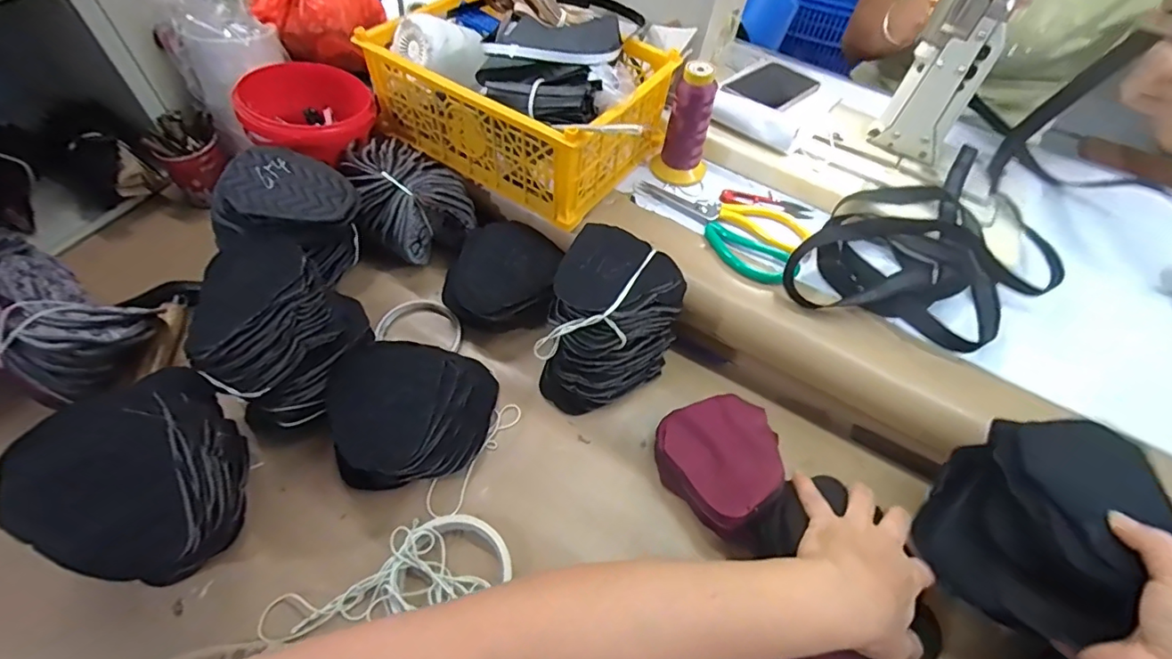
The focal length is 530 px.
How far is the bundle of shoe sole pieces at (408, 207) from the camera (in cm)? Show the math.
Edges: (340, 161), (464, 239)
True size across the view ≈ 15.6 cm
Size in pixels = sqrt((464 - 340)^2 + (239 - 161)^2) = 146 px
Depth = focal length * true size / size in pixels = 530 * 15.6 / 146 = 56.6 cm
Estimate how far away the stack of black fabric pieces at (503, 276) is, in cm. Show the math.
Edges: (446, 274), (555, 274)
True size across the view ≈ 11.2 cm
Size in pixels = 555 - 446 = 109 px
Depth = focal length * true size / size in pixels = 530 * 11.2 / 109 = 54.5 cm
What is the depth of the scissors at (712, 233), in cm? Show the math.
Edges: (640, 182), (785, 265)
True size across the view ≈ 17.7 cm
Size in pixels = sqrt((785 - 640)^2 + (265 - 182)^2) = 167 px
Depth = focal length * true size / size in pixels = 530 * 17.7 / 167 = 56.2 cm
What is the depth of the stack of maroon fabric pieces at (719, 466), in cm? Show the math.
Edges: (674, 410), (768, 499)
True size across the view ≈ 11.2 cm
Size in pixels = sqrt((768 - 674)^2 + (499 - 410)^2) = 129 px
Depth = focal length * true size / size in pixels = 530 * 11.2 / 129 = 46.0 cm
